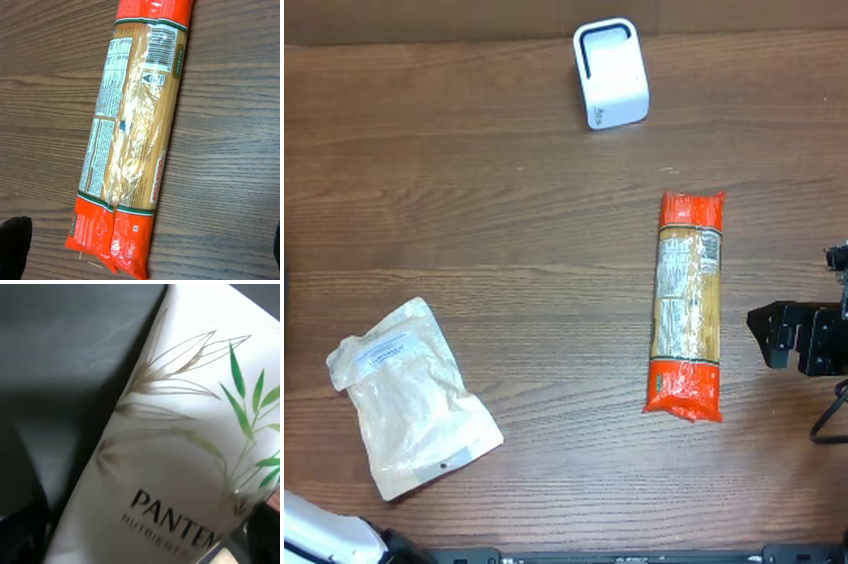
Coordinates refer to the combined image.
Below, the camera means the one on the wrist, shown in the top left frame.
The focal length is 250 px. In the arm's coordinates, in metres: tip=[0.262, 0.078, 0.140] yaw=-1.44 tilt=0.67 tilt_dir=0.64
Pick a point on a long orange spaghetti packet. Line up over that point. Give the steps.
Long orange spaghetti packet: at (134, 133)
Spot straight below the gripper: (210, 198)
Offset right in the picture: about -0.065 m
Offset up in the picture: about 0.060 m
Picture right, in the arm's axes = (cos(yaw), sin(yaw)) = (cos(-1.44), sin(-1.44)) = (0.130, -0.991)
Picture up, in the arm's axes = (-sin(yaw), cos(yaw)) = (0.991, 0.130)
Move = offset right * picture right + offset up * picture up = -0.065 * (0.130, -0.991) + 0.060 * (0.991, 0.130) = (0.051, 0.072) m
Goal = tip + move = (0.262, 0.078) + (0.051, 0.072) = (0.313, 0.150) m
Distance to move = sqrt(0.051^2 + 0.072^2) = 0.088 m
Lined up before moving (within 0.02 m)? 0.088 >= 0.02, so no
